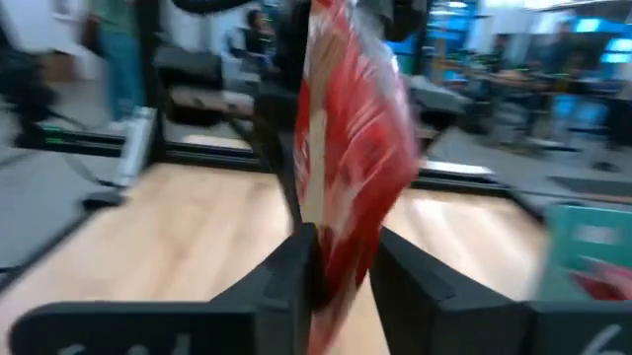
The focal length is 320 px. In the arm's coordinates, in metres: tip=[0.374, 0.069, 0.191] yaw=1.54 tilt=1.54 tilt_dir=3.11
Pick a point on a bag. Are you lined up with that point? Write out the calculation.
Bag: at (342, 246)
Spot straight below the gripper: (344, 232)
Offset right in the image ≈ -0.004 m
Offset up in the image ≈ -0.020 m
Image right, in the arm's axes = (cos(yaw), sin(yaw)) = (cos(1.54), sin(1.54)) = (0.031, 1.000)
Image up, in the arm's axes = (-sin(yaw), cos(yaw)) = (-1.000, 0.031)
Move = offset right × image right + offset up × image up = -0.004 × (0.031, 1.000) + (-0.020) × (-1.000, 0.031) = (0.020, -0.005) m
Goal = tip + move = (0.374, 0.069) + (0.020, -0.005) = (0.394, 0.064) m
Distance to move = √(0.020² + (-0.005)²) = 0.021 m
Lined up (within 0.02 m)? 0.021 ≥ 0.02, so no
